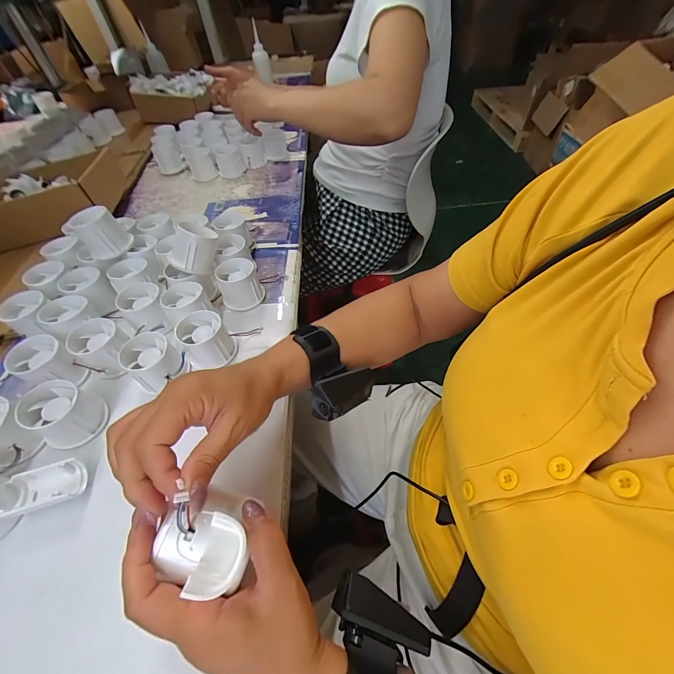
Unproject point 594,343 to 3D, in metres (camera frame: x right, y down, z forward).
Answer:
(0.141, 0.004, 0.167)

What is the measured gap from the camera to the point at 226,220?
19.06 inches

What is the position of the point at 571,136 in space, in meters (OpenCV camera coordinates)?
(0.961, -0.823, 1.258)

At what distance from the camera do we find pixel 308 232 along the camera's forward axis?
0.78 m

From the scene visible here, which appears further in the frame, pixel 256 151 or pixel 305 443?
pixel 256 151

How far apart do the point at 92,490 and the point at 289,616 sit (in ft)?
0.77

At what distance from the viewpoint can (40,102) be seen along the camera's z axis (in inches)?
38.74

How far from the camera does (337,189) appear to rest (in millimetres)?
753

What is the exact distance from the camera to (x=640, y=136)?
0.571 ft

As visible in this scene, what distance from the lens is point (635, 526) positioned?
0.14m

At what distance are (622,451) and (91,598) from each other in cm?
38.6

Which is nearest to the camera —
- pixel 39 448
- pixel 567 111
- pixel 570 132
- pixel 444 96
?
pixel 39 448

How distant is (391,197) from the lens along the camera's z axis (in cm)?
72.7

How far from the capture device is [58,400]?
1.009 ft

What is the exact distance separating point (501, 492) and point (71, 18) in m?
2.06

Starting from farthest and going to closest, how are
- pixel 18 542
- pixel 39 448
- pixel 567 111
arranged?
pixel 567 111 → pixel 39 448 → pixel 18 542

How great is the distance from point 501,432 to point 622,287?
10.8 centimetres

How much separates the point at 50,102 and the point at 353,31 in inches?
41.44

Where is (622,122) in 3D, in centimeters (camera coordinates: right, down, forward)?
(17.8, -13.4, 19.1)

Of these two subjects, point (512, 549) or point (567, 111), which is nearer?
point (512, 549)

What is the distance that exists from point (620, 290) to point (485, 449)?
0.402 feet

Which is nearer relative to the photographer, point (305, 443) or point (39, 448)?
point (39, 448)

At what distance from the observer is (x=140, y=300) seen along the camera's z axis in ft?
1.29
